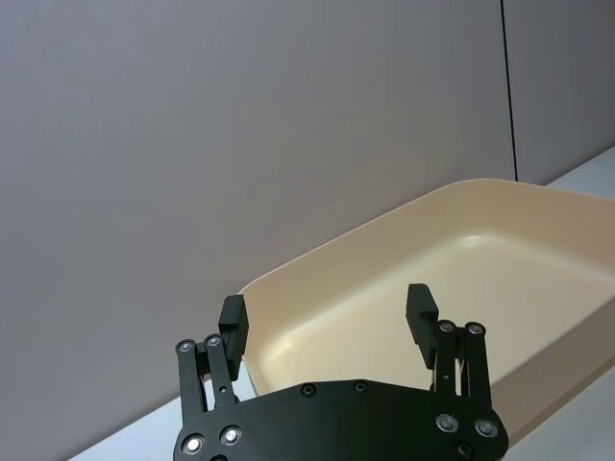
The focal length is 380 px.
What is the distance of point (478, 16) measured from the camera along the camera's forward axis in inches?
18.02

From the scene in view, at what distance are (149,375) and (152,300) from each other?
83mm

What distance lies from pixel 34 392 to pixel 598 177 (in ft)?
2.569

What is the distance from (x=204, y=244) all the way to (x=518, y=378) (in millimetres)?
283

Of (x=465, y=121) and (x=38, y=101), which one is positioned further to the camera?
(x=465, y=121)

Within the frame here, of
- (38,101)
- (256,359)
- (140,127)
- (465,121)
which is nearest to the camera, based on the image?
(38,101)

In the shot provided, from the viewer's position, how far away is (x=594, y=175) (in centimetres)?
59.5

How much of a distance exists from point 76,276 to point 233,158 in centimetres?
17.4

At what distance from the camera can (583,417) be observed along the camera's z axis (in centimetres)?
26.0

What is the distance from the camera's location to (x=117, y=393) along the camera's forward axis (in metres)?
0.372

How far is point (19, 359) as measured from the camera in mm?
324

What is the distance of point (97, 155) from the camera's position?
0.310 metres

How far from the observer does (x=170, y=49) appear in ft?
1.029

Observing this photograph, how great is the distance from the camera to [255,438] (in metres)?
0.100

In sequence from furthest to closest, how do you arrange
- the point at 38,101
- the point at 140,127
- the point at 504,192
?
1. the point at 504,192
2. the point at 140,127
3. the point at 38,101

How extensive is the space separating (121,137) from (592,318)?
0.369 meters

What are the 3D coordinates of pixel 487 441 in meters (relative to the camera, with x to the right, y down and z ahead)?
(0.047, 0.055, 0.098)

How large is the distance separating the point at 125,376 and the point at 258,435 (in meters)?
0.331

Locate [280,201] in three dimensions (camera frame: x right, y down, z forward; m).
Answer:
(-0.028, -0.033, 0.401)

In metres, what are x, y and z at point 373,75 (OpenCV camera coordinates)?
(0.073, -0.171, 0.411)

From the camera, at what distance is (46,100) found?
284mm

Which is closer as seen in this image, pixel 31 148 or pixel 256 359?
pixel 31 148

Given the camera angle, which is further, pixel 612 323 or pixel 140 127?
pixel 140 127
